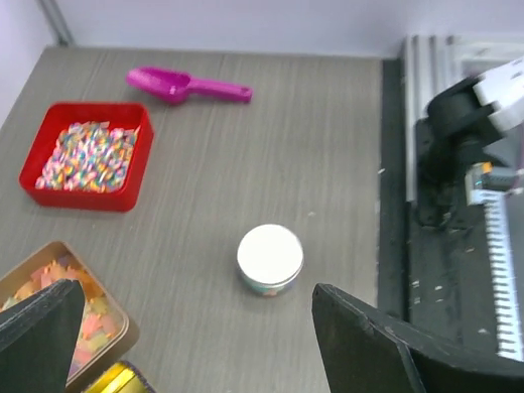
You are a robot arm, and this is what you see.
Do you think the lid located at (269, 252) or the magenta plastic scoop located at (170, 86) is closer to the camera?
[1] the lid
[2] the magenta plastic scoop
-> [1]
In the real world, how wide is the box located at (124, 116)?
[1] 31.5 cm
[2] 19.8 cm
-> [2]
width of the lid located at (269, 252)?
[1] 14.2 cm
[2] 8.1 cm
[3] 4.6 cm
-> [2]
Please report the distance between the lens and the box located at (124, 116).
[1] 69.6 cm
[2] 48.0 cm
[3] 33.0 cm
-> [1]
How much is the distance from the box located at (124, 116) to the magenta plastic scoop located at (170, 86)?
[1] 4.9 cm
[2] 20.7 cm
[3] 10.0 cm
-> [3]
